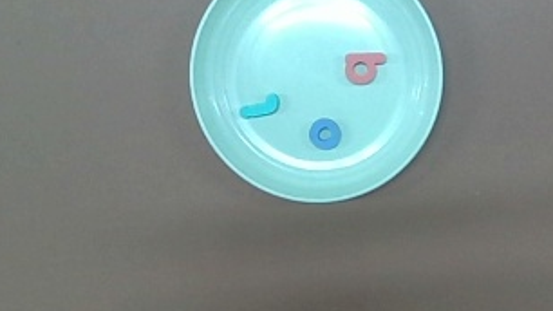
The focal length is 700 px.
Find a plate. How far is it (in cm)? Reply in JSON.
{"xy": [317, 64], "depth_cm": 56.5}
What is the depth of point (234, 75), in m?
0.564
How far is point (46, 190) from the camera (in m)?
0.587
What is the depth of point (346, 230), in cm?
58.8
